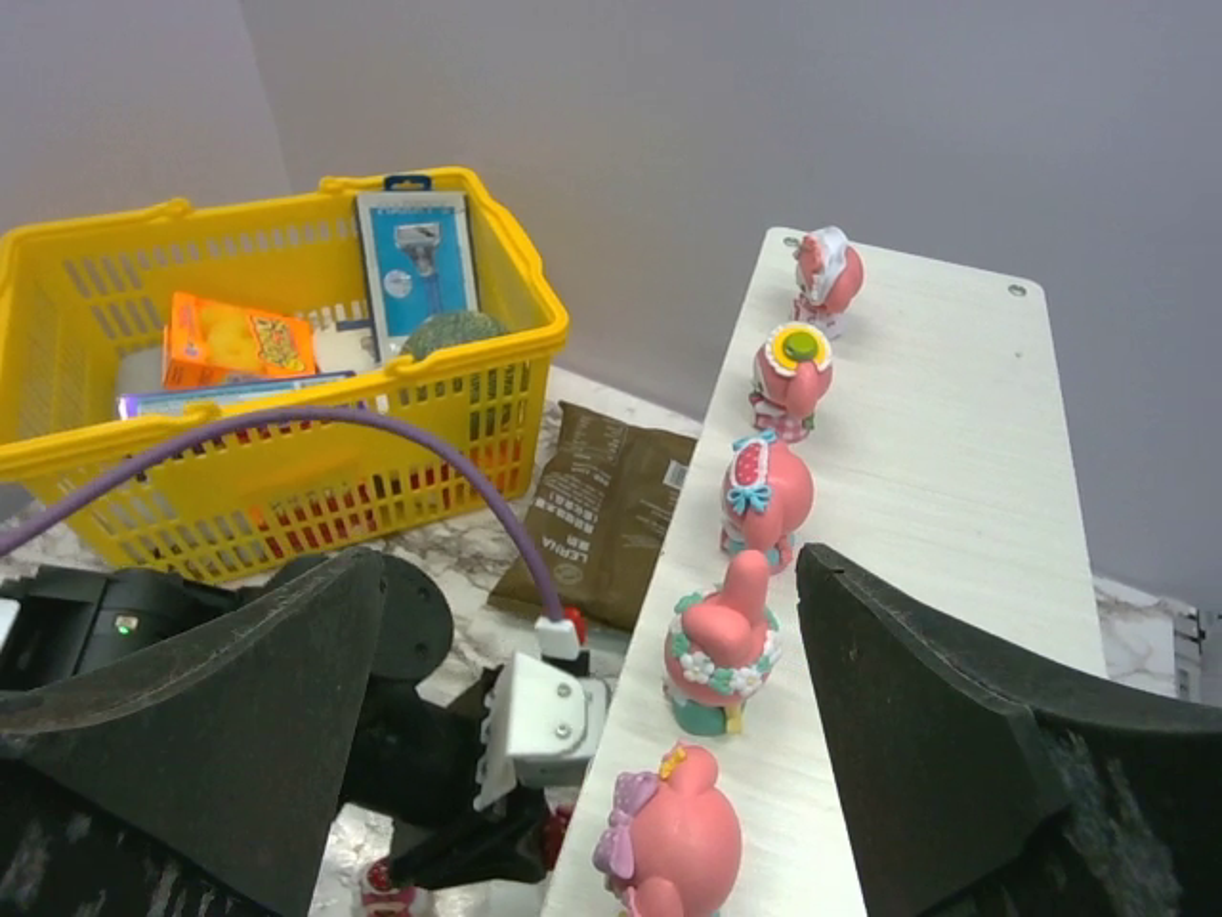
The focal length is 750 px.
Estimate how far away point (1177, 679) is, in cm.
72.6
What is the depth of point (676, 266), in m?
0.808
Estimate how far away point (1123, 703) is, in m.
0.069
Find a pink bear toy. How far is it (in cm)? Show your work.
Pixel: (669, 854)
Edge pixels: (606, 830), (739, 830)
Apparent span = 739 - 606 = 133 px
Actual span ~ 4.0 cm
Distance = focal length * actual span / apparent span = 750 * 4.0 / 133 = 22.6 cm
